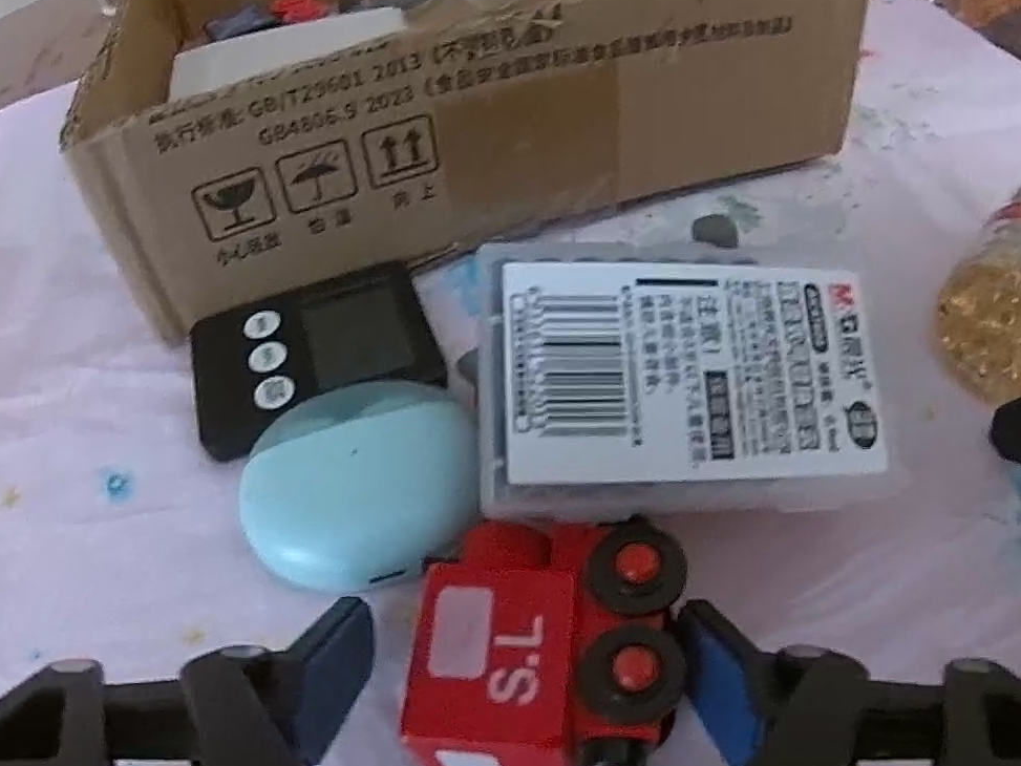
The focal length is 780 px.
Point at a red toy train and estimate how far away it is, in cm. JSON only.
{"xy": [549, 664], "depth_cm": 13.2}
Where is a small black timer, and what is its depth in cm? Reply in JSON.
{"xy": [263, 356], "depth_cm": 20.7}
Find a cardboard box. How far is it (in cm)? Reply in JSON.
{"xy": [683, 48], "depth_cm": 20.8}
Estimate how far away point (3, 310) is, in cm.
23.9
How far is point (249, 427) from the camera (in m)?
0.19
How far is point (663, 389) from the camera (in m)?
0.15
